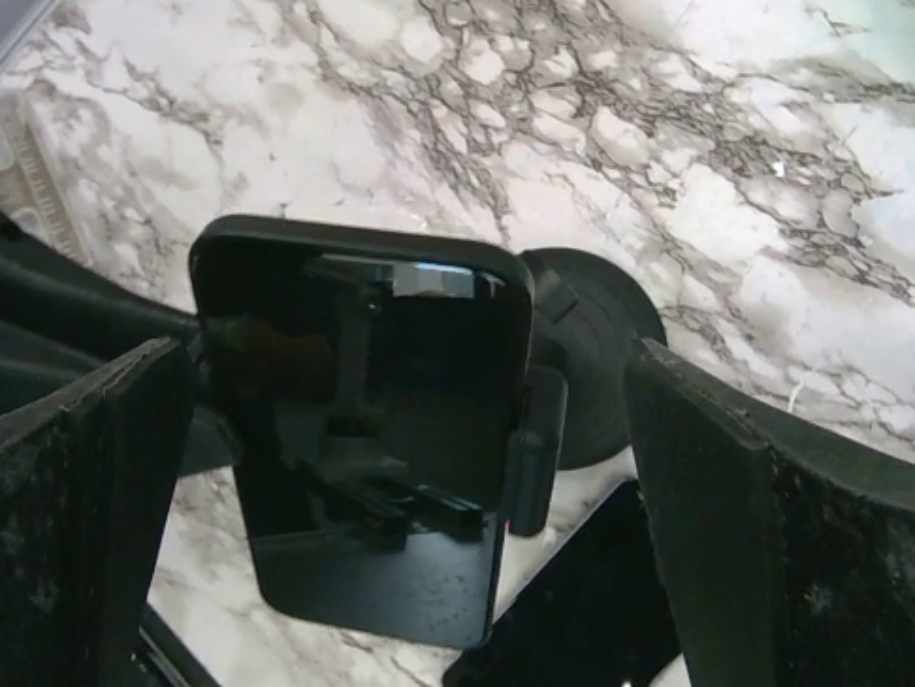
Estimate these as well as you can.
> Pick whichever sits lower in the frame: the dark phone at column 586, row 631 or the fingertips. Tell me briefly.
In the frame, the dark phone at column 586, row 631 appears lower than the fingertips.
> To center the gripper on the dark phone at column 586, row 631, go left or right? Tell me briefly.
Right.
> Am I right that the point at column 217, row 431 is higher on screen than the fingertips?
No.
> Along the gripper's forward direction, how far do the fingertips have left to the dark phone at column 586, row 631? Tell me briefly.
Approximately 0.9 cm.
